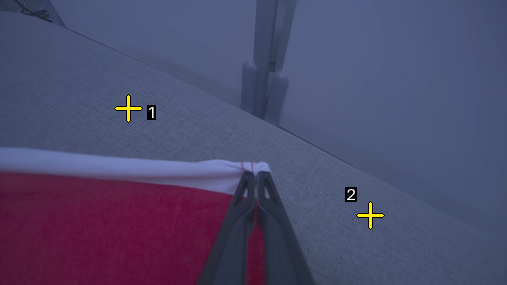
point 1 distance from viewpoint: 0.191 meters
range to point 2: 0.142 meters
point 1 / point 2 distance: 0.235 meters
